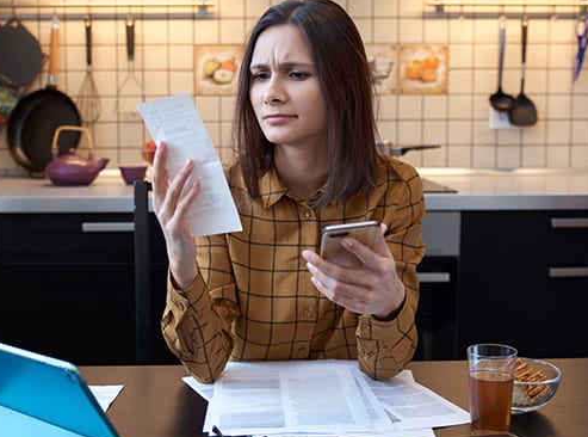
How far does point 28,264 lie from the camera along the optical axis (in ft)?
8.31

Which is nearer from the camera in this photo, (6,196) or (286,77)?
(286,77)

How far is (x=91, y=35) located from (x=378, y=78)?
993 mm

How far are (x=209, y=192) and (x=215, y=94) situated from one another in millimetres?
1917

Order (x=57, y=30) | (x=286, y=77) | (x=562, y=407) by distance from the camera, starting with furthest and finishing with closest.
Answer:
1. (x=57, y=30)
2. (x=286, y=77)
3. (x=562, y=407)

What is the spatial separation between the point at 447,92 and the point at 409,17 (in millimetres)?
289

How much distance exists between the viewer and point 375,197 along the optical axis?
1.50 m

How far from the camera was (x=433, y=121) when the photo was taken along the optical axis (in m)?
3.06

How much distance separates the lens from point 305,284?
147cm

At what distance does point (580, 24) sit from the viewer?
9.94 feet

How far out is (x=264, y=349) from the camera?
4.86 ft

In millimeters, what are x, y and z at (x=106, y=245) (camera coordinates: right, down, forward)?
(-536, 77, 2523)

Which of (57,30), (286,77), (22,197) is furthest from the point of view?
(57,30)

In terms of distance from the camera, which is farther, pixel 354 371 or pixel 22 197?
pixel 22 197

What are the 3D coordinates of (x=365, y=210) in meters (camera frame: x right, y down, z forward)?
(0.12, -0.01, 1.50)

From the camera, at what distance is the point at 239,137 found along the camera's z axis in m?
1.53

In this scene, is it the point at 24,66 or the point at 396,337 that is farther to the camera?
the point at 24,66

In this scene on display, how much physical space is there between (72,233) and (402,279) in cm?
137

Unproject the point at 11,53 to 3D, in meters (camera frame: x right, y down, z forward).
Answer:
(-0.96, -0.56, 3.00)

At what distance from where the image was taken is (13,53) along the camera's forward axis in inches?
118

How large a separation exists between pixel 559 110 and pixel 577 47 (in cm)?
22

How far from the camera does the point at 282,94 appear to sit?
139 centimetres

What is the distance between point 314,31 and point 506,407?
675 mm
